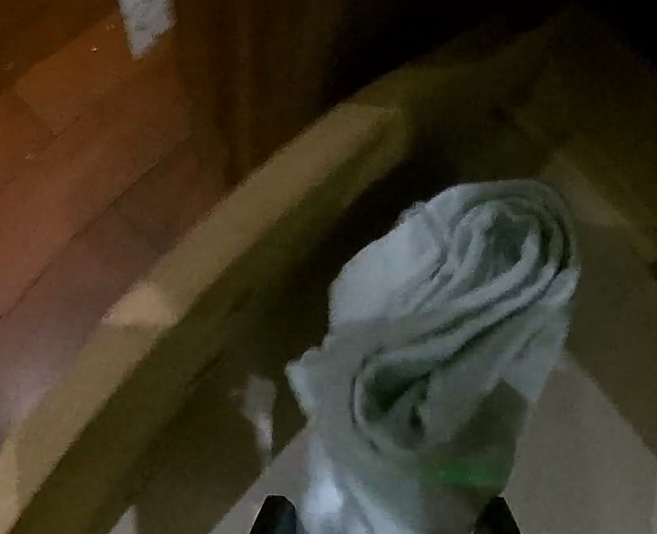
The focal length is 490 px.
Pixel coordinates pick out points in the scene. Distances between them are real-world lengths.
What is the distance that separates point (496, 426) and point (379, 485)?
24 millimetres

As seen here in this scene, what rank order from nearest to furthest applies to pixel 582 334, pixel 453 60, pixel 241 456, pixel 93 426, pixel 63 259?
1. pixel 93 426
2. pixel 453 60
3. pixel 241 456
4. pixel 582 334
5. pixel 63 259

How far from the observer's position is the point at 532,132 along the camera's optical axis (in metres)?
0.175

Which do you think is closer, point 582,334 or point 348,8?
point 348,8

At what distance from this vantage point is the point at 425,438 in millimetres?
81

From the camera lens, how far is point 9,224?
41.4 centimetres

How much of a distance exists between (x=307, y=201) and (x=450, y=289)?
0.110 feet

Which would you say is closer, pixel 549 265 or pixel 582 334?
pixel 549 265

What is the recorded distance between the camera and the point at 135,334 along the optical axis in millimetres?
81

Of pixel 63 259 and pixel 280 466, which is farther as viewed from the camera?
pixel 63 259

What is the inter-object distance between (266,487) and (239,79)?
0.111 meters

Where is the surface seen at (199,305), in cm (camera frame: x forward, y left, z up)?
(9.0, 2.4, -0.6)

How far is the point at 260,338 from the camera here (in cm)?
14.7

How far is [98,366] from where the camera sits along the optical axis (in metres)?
0.079

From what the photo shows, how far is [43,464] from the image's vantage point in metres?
0.072

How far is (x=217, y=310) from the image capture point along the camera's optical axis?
0.103m

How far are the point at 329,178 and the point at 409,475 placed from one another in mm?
60

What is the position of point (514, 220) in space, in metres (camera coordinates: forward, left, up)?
(0.093, -0.036, 0.010)

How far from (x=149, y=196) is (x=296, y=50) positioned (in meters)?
0.383

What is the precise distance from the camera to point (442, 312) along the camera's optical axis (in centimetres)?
8.7

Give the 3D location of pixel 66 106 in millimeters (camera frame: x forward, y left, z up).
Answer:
(460, 278, 186)

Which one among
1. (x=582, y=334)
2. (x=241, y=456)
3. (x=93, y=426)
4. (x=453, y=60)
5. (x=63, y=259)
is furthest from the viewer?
(x=63, y=259)
